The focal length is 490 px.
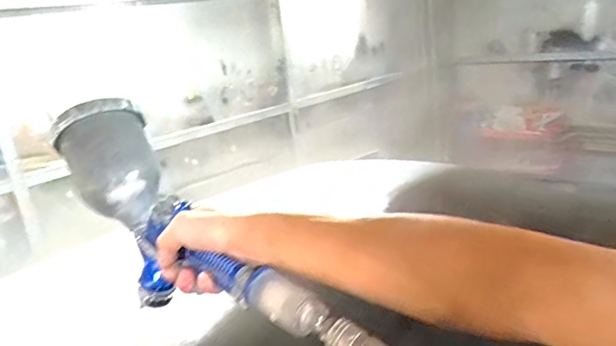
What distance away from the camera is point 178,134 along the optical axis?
8.181 ft

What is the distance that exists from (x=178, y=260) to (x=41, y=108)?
187.2 cm

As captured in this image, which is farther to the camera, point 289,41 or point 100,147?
point 289,41

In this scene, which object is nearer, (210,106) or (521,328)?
(521,328)

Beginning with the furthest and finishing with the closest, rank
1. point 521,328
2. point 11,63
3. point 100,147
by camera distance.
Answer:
point 11,63
point 100,147
point 521,328

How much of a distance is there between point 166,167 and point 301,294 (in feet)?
7.087

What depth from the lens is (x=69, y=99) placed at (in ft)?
7.065

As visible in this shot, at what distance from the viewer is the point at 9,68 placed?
6.492 ft

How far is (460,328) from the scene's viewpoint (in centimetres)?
35.5

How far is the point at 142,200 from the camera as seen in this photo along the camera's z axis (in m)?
0.542

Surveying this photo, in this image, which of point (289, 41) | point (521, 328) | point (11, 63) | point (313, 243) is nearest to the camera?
point (521, 328)

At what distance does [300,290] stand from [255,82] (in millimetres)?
2246

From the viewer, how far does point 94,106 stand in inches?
20.98

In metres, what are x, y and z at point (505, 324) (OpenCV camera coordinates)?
(0.133, 0.102, 0.333)

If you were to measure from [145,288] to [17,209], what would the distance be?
188.2 cm

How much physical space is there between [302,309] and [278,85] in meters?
2.302

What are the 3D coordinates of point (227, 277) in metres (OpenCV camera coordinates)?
(-0.072, 0.092, 0.438)

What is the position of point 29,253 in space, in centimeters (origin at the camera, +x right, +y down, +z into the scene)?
(-120.1, 34.6, 213.2)

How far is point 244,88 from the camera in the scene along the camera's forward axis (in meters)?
2.542

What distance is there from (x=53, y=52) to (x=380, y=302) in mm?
2167

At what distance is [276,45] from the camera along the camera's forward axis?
2.507 metres

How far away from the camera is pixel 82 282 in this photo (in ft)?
2.897
